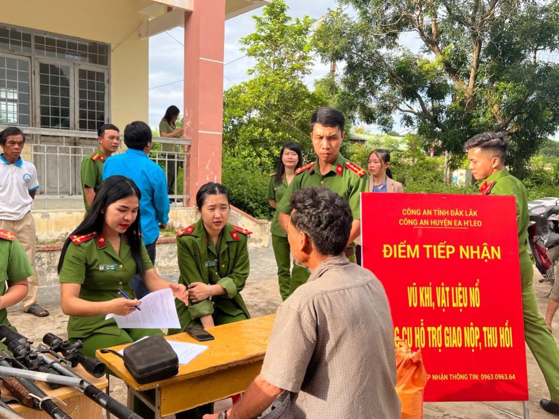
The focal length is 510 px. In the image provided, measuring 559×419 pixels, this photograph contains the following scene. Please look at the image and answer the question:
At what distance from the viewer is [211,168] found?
7.95 meters

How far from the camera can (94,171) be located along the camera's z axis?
4.63 metres

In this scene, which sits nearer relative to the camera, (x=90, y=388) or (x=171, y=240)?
(x=90, y=388)

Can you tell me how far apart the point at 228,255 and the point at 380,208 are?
1.04m

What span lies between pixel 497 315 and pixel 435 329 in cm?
37

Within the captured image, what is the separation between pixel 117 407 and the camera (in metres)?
1.54

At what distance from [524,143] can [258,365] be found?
14526 mm

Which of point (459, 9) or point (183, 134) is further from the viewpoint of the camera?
point (459, 9)

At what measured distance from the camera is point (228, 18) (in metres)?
9.44

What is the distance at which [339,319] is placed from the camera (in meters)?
1.64

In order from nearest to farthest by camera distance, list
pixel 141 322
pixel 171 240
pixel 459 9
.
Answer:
pixel 141 322, pixel 171 240, pixel 459 9

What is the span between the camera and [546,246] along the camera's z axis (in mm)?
6278

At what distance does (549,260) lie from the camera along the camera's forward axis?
633 cm

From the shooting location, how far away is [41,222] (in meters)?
6.54

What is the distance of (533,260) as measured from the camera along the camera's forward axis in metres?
7.68

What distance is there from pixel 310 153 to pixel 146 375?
1654 cm

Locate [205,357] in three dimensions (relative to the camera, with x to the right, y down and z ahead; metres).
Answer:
(-0.33, 0.65, 2.21)

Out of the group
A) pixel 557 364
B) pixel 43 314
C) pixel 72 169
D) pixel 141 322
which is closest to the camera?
pixel 141 322

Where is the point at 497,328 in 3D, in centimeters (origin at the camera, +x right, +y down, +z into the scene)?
(124, 68, 293)

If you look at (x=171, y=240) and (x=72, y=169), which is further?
(x=72, y=169)

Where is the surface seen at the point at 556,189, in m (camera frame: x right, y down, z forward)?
(9.19, -0.67, 17.34)

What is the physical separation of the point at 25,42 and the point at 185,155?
11.3 feet

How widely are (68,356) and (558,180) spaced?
19610 millimetres
